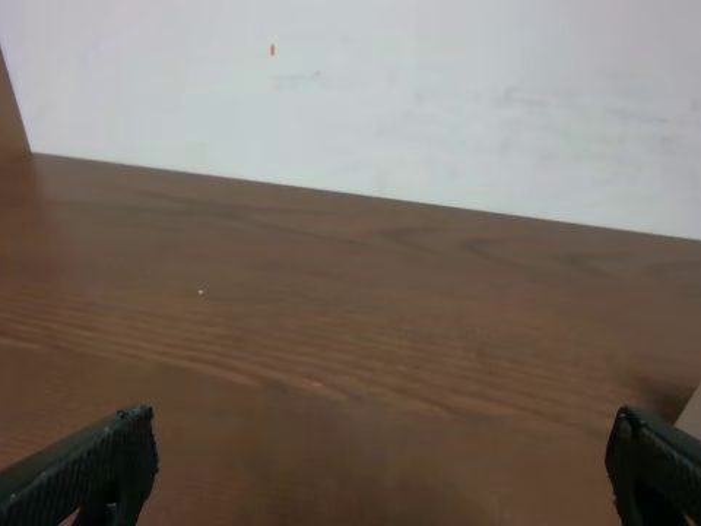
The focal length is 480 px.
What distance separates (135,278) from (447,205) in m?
0.37

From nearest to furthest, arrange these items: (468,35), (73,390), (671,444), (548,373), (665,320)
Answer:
1. (671,444)
2. (73,390)
3. (548,373)
4. (665,320)
5. (468,35)

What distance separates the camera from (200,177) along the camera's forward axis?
2.088 ft

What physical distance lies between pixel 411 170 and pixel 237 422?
382 mm

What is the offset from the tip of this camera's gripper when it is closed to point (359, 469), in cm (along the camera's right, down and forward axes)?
(0.2, 8.8, 18.4)

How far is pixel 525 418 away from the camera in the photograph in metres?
0.32

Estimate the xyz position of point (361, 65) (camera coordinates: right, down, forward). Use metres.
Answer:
(0.013, -0.221, 0.529)

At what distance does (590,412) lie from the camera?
0.32m

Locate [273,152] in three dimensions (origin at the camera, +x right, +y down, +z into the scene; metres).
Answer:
(-0.096, -0.139, 0.604)

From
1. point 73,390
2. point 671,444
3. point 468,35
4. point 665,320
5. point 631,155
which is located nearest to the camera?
point 671,444

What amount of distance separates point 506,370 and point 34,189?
1.842ft

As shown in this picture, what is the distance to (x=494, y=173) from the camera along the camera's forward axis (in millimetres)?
567

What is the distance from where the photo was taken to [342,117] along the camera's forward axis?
564 mm

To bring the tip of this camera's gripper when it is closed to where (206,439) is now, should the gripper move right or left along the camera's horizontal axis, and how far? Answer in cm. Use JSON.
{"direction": "left", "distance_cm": 9.1}

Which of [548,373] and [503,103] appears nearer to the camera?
[548,373]

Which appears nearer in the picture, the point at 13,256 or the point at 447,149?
the point at 13,256

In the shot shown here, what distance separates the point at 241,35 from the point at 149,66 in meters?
0.12

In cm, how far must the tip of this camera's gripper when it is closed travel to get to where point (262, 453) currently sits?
21.3

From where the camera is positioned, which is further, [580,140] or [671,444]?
[580,140]

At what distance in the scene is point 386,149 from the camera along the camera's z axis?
574 millimetres

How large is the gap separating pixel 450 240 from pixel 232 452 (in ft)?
1.10

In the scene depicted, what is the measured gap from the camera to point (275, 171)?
2.025 feet

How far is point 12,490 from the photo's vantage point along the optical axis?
0.212 ft

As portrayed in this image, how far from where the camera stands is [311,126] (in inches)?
22.69

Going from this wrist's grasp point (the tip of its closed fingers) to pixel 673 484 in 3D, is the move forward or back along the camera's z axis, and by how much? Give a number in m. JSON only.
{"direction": "back", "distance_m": 0.021}

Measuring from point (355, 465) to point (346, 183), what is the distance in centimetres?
39.4

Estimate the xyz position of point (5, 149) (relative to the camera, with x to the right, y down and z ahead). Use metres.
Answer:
(-0.447, -0.147, 0.635)
